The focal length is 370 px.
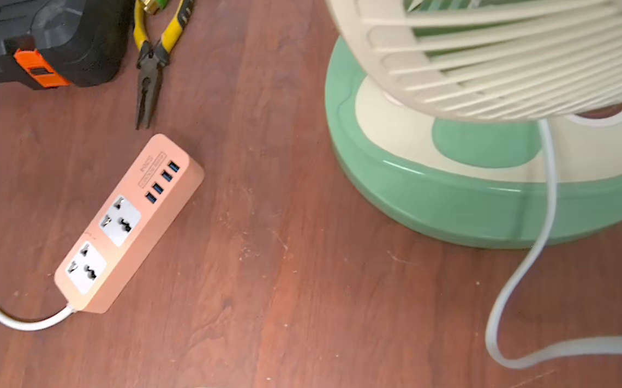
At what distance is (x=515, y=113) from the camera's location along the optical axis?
6.28 inches

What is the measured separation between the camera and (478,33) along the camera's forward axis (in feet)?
0.41

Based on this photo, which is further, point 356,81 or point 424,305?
point 356,81

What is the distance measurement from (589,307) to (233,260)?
0.23 metres

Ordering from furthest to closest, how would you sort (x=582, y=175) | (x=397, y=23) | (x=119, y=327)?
(x=119, y=327)
(x=582, y=175)
(x=397, y=23)

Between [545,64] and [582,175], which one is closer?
[545,64]

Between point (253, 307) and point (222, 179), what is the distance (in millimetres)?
110

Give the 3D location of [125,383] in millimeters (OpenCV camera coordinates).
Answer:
(-159, 154, 276)

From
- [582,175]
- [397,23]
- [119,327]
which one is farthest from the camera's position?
[119,327]

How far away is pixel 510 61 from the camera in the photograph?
13.5 cm

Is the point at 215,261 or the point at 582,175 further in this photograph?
the point at 215,261

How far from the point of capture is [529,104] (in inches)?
6.05

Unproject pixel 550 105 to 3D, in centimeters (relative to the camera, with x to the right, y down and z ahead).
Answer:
(7.9, -2.7, 15.7)

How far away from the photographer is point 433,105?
147 mm

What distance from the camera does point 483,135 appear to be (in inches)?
10.48

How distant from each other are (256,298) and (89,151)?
240 millimetres

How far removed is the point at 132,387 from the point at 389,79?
0.29m

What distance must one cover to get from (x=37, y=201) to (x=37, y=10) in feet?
0.59

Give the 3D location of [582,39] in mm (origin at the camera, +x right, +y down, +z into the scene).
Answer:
(72, -39, 131)

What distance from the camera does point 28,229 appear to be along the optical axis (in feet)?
1.11

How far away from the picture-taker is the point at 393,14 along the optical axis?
11.2cm

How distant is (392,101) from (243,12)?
188 mm

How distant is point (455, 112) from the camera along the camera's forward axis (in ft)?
0.51
